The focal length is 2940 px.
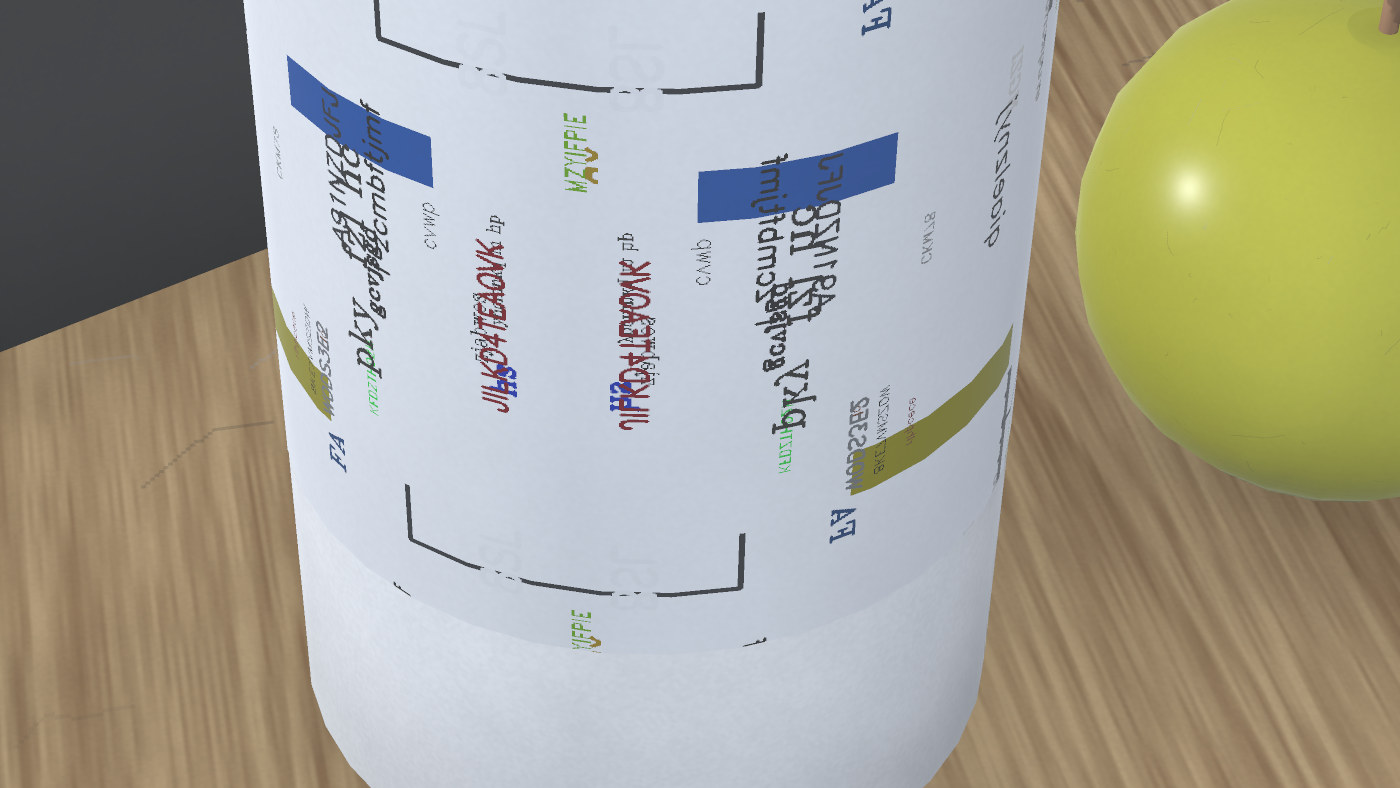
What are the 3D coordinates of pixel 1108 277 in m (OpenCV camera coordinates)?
(0.053, -0.015, 0.384)

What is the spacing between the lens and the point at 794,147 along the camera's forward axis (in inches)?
11.15

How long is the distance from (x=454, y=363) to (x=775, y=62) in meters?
0.051

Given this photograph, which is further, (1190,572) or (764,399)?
(1190,572)

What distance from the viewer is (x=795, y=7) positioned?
0.895 feet

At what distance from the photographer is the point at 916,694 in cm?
35.0

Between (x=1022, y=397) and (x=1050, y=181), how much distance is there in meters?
0.053

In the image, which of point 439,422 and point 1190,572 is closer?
point 439,422

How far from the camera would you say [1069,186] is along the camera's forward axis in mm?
460

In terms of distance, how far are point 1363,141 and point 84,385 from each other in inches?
7.15

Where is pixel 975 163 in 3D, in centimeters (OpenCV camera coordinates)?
(2.8, -2.4, 30.1)

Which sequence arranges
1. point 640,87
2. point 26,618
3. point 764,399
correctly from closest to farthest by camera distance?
1. point 640,87
2. point 764,399
3. point 26,618

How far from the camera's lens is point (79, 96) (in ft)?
1.340

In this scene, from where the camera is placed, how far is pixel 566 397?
302 mm

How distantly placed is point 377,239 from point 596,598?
48 mm

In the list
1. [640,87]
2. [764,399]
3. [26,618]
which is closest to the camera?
[640,87]

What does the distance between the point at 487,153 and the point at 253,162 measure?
157 millimetres

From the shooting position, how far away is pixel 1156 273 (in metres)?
0.375

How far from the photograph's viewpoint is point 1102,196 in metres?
0.386

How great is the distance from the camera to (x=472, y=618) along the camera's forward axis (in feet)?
1.073

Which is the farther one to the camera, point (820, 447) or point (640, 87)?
point (820, 447)

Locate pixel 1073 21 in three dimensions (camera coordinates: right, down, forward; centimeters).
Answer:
(6.3, -6.3, 49.6)
